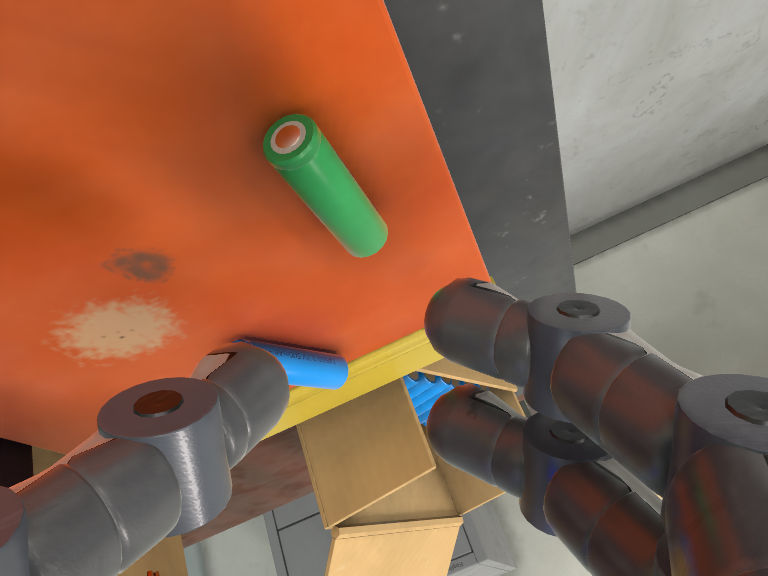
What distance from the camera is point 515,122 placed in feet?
0.820

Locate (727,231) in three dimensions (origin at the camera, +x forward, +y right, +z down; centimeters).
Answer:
(181.2, 95.8, -15.8)

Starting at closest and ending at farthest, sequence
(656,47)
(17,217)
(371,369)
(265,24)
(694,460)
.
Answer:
(694,460) < (265,24) < (17,217) < (371,369) < (656,47)

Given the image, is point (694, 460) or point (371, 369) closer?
point (694, 460)

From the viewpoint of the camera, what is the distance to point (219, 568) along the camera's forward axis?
1859mm

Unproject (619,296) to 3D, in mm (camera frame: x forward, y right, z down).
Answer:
(1829, 663, 24)

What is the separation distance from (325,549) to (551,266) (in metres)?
1.125

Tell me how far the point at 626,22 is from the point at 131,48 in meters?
1.363

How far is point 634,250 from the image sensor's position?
6.139 ft

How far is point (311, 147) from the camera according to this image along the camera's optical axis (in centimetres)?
14.5

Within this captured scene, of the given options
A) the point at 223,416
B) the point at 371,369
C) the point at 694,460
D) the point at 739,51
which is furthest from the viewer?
the point at 739,51

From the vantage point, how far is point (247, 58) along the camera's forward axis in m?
0.136

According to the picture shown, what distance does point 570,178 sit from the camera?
66.33 inches

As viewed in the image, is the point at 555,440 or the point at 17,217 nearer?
the point at 555,440

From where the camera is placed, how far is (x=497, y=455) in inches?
4.56

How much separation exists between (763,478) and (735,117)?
1.917 meters

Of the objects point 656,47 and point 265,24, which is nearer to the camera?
point 265,24

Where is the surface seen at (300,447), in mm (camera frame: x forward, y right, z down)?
(481, -62, 118)

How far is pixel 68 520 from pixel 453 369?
11.67 inches

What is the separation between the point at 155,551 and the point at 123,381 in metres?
0.170

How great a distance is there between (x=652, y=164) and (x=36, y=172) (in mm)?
1831

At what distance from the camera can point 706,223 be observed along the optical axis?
183.9 cm

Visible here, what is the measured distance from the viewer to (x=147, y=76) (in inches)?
5.18
